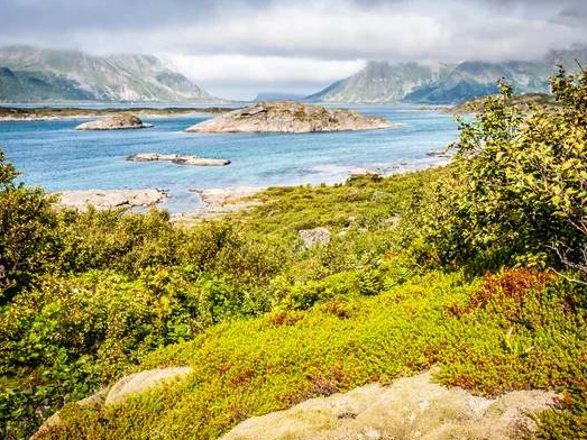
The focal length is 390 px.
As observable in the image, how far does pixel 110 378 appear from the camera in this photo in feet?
31.8

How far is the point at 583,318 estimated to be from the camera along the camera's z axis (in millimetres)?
6461

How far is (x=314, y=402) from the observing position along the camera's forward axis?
22.2ft

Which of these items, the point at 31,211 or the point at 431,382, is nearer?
the point at 431,382

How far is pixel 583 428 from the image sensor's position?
4703mm

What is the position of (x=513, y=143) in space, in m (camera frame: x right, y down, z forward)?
(4.07, -1.42, 7.29)

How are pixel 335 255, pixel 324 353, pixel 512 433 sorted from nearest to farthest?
pixel 512 433, pixel 324 353, pixel 335 255

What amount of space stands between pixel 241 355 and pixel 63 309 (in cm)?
607

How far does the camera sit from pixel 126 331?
437 inches

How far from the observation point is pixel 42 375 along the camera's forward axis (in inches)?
367

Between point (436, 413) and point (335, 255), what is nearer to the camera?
point (436, 413)

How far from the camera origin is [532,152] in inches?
258

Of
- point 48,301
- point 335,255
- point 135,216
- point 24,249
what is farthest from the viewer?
point 135,216

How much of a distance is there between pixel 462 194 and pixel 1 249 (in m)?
18.1

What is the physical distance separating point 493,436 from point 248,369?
4631mm

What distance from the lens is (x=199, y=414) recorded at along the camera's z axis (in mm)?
6938

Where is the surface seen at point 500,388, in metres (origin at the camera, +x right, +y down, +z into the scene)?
(3.02, 2.48, 5.75)

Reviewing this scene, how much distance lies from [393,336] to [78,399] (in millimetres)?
7396

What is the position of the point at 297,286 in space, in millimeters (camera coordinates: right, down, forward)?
(134, 2013, 11769)

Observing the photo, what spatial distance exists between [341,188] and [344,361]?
71.5 meters

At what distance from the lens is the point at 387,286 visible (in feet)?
36.4

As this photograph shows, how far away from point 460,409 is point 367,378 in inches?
66.9

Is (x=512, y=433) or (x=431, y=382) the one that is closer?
(x=512, y=433)
